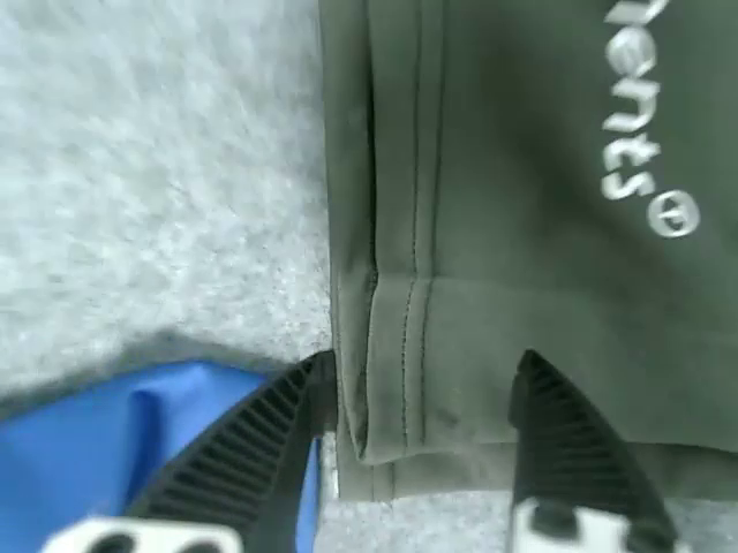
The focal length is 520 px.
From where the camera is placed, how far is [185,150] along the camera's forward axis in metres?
0.153

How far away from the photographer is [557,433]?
0.317ft

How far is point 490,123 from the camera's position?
0.147m

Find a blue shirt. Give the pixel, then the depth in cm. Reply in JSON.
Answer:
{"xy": [70, 462], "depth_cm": 15.0}

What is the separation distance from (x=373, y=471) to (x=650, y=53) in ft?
0.503

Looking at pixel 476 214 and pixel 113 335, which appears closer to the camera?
pixel 476 214

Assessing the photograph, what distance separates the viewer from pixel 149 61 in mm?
147

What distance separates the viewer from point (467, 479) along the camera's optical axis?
182mm

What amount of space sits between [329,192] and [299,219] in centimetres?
1.3

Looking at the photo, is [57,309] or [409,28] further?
[57,309]

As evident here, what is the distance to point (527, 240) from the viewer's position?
14.8 cm

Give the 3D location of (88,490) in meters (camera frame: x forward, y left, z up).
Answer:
(0.146, 0.078, -0.059)

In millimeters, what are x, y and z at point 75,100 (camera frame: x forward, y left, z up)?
(150, 84, 51)

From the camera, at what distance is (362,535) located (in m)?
0.197

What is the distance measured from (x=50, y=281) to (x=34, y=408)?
4.7 centimetres

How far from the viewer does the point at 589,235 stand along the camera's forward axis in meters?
0.152

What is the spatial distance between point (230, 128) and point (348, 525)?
147mm
